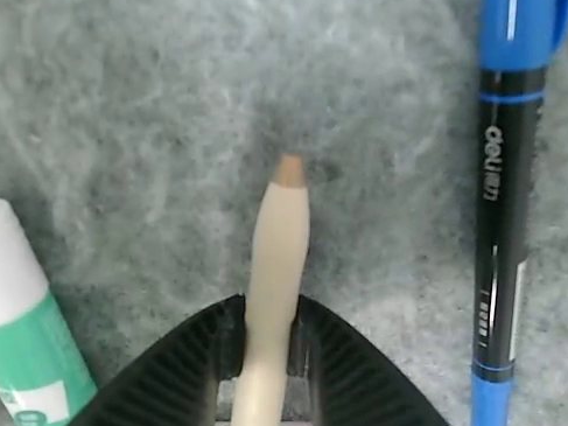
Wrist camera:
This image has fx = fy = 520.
how far is it the spot at (74, 90) to the spot at (56, 63)
I need it in mm.

That's roughly 6 mm.

how far is it the spot at (159, 361) to the spot at (126, 253)
I need it in mm.

That's roughly 35 mm.

how far is it the spot at (419, 176) to the spot at (214, 237)
I need it in mm.

That's roughly 50 mm.

If I'm looking through this camera, how far away is the spot at (74, 90)? I need it in mm.

Somewhere near 112 mm.

Give me the depth of the spot at (56, 63). I need it in mm.

Estimated at 110 mm.

